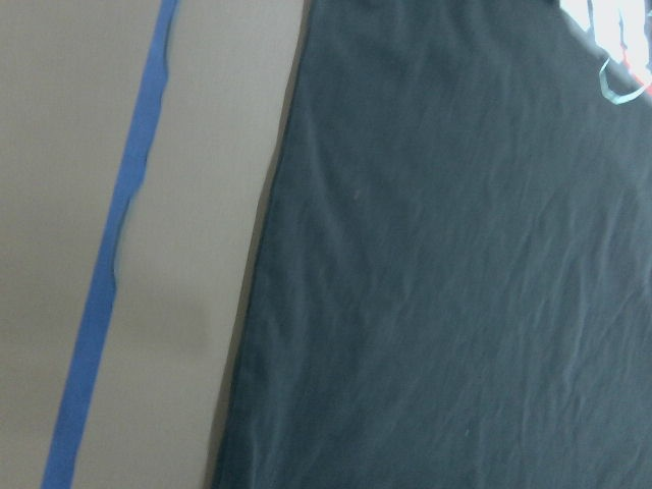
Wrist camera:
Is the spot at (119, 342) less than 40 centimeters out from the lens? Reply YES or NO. YES
